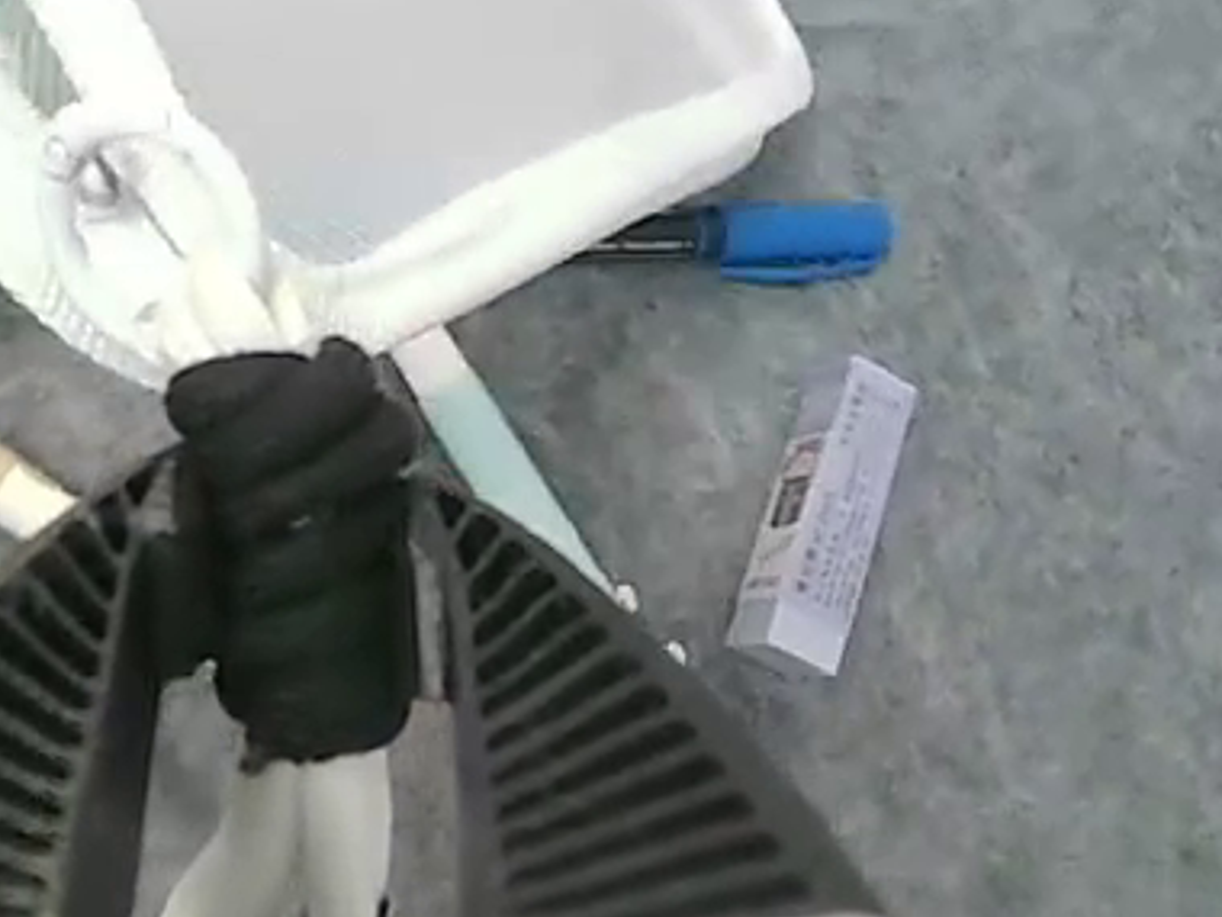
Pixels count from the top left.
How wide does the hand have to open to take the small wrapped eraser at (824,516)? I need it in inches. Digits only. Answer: 0.9
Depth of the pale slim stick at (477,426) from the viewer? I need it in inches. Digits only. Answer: 10.6
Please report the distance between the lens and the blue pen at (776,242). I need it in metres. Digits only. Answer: 0.296
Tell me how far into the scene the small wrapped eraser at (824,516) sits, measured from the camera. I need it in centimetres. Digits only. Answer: 28.2
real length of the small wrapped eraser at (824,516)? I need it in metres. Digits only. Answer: 0.065
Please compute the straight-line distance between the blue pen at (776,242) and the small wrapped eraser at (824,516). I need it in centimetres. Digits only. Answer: 5.5
